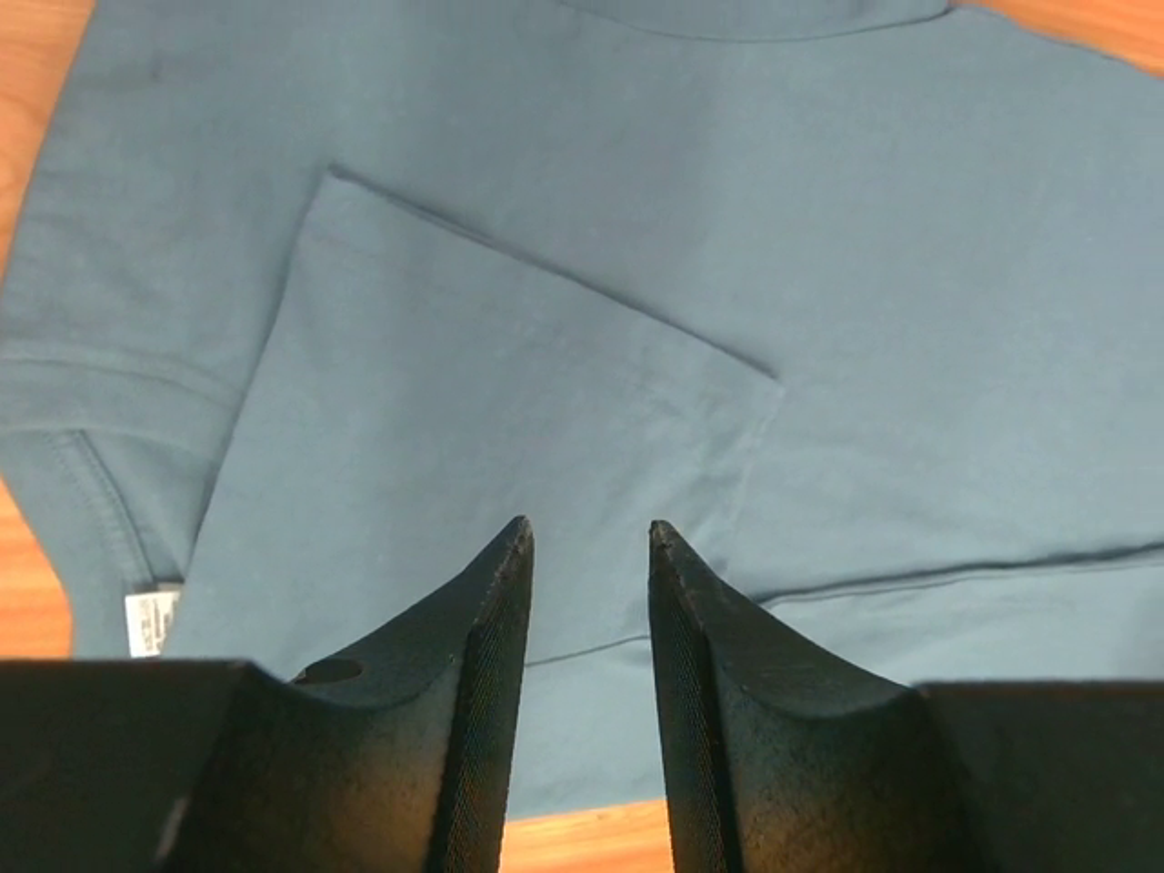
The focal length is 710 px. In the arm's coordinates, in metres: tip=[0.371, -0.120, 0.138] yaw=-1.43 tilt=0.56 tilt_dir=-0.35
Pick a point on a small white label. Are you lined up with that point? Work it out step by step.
Small white label: pixel (150, 619)
Going straight down, the gripper lands at: (498, 382)
Error right in the picture ≈ -0.129 m
Error up in the picture ≈ -0.079 m
Picture right, in the arm's axes = (cos(yaw), sin(yaw)) = (cos(-1.43), sin(-1.43)) = (0.140, -0.990)
Picture up, in the arm's axes = (-sin(yaw), cos(yaw)) = (0.990, 0.140)
Move = error right × picture right + error up × picture up = -0.129 × (0.140, -0.990) + (-0.079) × (0.990, 0.140) = (-0.096, 0.117) m
New position = tip + move = (0.371, -0.120) + (-0.096, 0.117) = (0.275, -0.003) m
Distance to move = √((-0.096)² + 0.117²) = 0.151 m
Lined up (within 0.02 m)? 0.151 ≥ 0.02, so no
